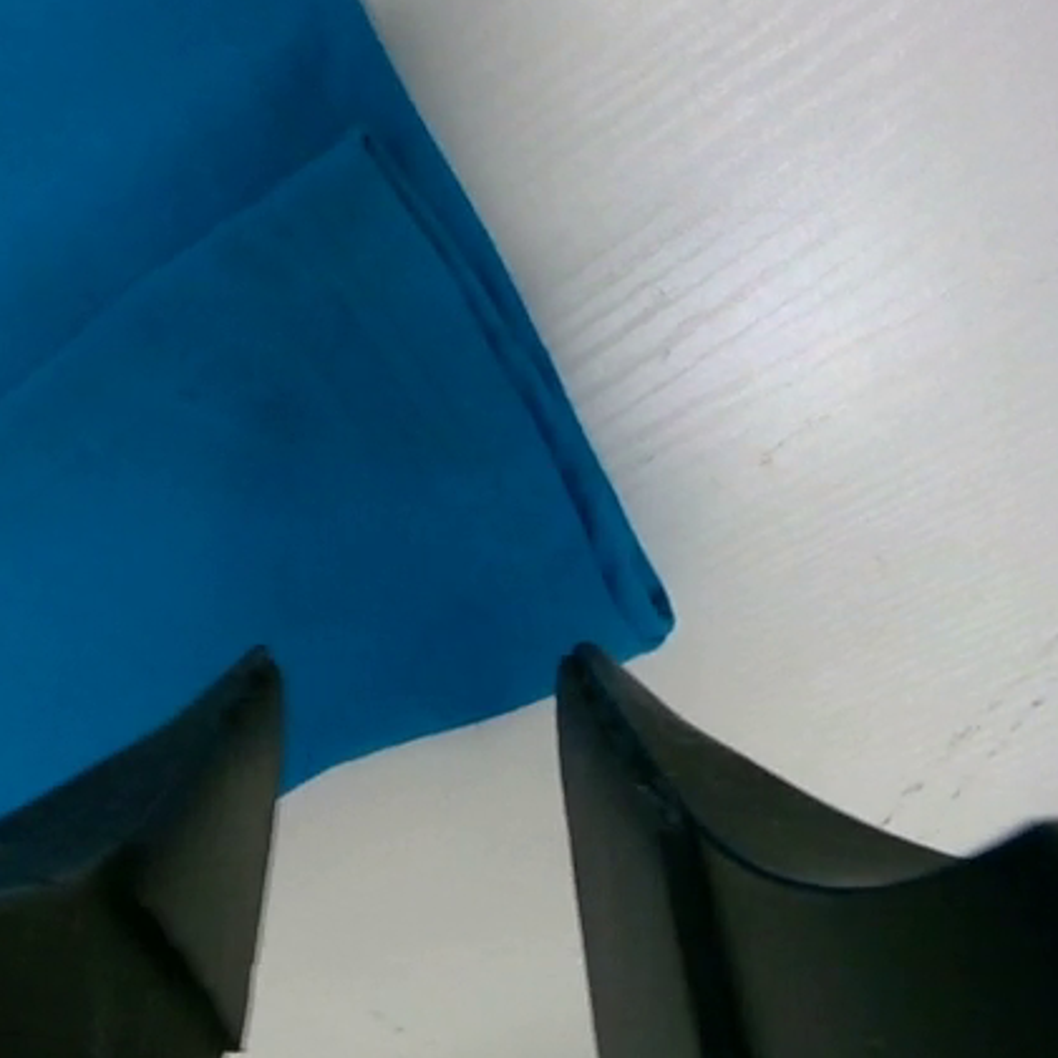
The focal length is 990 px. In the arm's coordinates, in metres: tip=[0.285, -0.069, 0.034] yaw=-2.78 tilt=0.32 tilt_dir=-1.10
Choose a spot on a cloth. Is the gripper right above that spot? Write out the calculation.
Cloth: at (76, 351)
Spot straight below the gripper: (425, 502)
Gap right in the image: about -0.062 m
Gap up in the image: about 0.032 m
Image right, in the arm's axes = (cos(yaw), sin(yaw)) = (cos(-2.78), sin(-2.78)) = (-0.935, -0.354)
Image up, in the arm's axes = (-sin(yaw), cos(yaw)) = (0.354, -0.935)
Move = gap right * image right + gap up * image up = -0.062 * (-0.935, -0.354) + 0.032 * (0.354, -0.935) = (0.069, -0.008) m
Goal = tip + move = (0.285, -0.069) + (0.069, -0.008) = (0.354, -0.077) m
Length of the move = sqrt(0.069^2 + (-0.008)^2) = 0.069 m
Lined up (within 0.02 m)? 0.069 >= 0.02, so no
